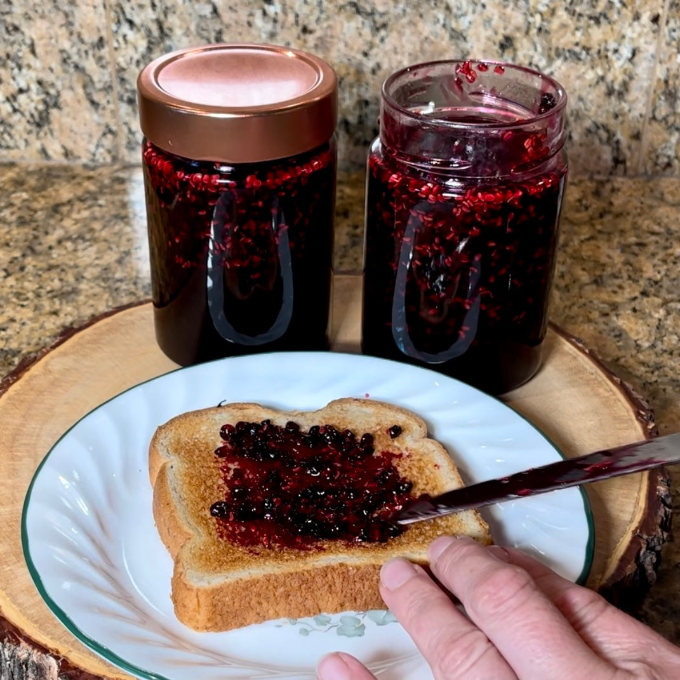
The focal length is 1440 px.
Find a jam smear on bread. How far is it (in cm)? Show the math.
Position in the image: (305, 486)
Edge pixels: (222, 479), (410, 493)
Apparent size = sqrt((410 - 222)^2 + (493 - 479)^2) = 189 px
Real size: about 7.3 cm
Distance = focal length * real size / apparent size = 1440 * 7.3 / 189 = 55.6 cm
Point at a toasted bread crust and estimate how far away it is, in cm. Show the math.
Position in the image: (285, 573)
Edge pixels: (162, 540), (475, 513)
Apparent size = sqrt((475 - 162)^2 + (540 - 513)^2) = 314 px
Real size: about 11.8 cm
Distance = focal length * real size / apparent size = 1440 * 11.8 / 314 = 54.1 cm
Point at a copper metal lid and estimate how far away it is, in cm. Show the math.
Position in the image: (238, 102)
Edge pixels: (140, 103), (336, 102)
Apparent size = sqrt((336 - 140)^2 + (103 - 102)^2) = 196 px
Real size: about 7.9 cm
Distance = focal length * real size / apparent size = 1440 * 7.9 / 196 = 58.0 cm
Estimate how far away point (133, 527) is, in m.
0.560
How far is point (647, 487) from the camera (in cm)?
58.0
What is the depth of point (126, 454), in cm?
58.5
